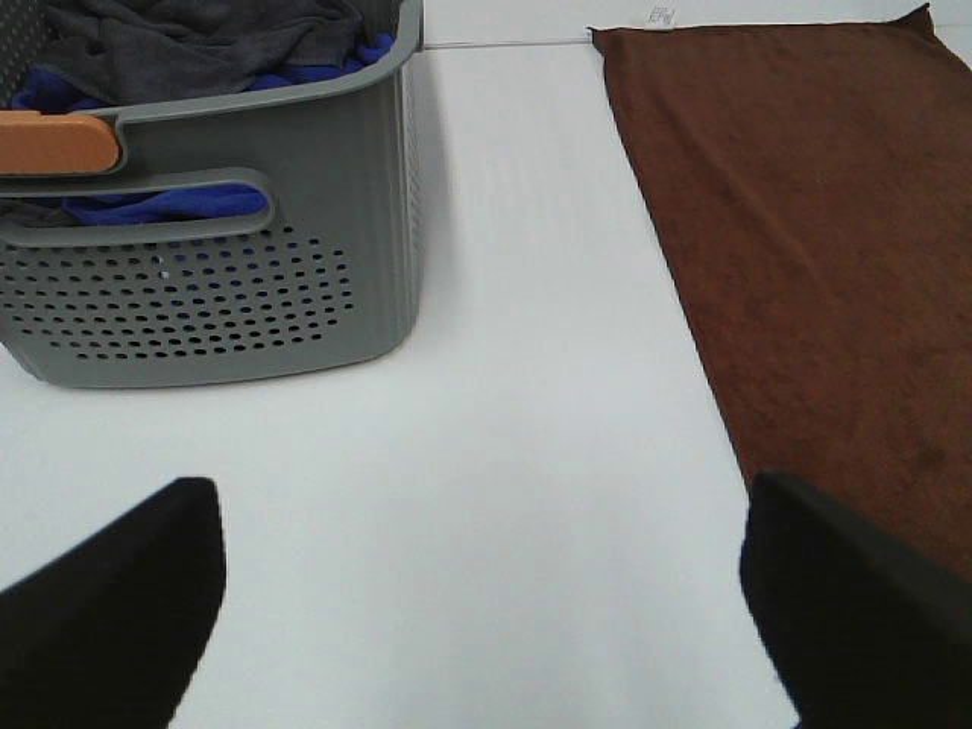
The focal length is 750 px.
### right of the claw: the orange handle?
no

### How far ahead of the fingertips is the perforated basket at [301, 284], measured along the gripper's pointing direction?
Roughly 26.7 centimetres.

### What's the left-right separation from the fingertips to the perforated basket?
Estimate: 8.9 centimetres to the left.

